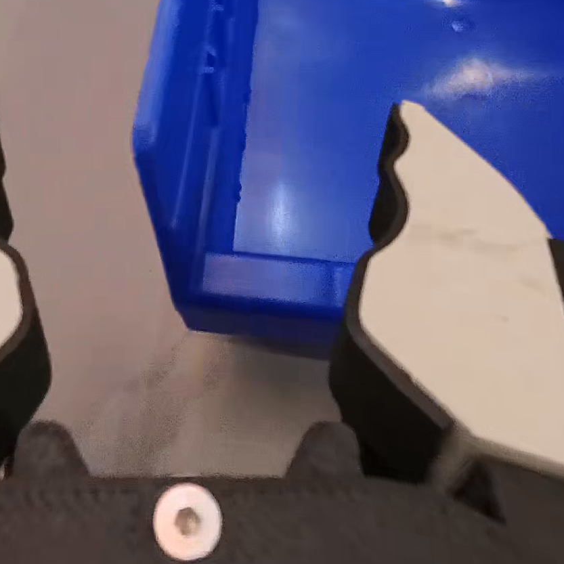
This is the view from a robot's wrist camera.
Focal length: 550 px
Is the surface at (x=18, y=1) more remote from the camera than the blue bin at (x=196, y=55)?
yes
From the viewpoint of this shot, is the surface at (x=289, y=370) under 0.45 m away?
yes
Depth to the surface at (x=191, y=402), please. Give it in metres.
0.182 m
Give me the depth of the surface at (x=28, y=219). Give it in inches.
7.7 in
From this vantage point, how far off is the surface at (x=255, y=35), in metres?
0.232 m
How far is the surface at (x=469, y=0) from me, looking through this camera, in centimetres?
24.6 cm
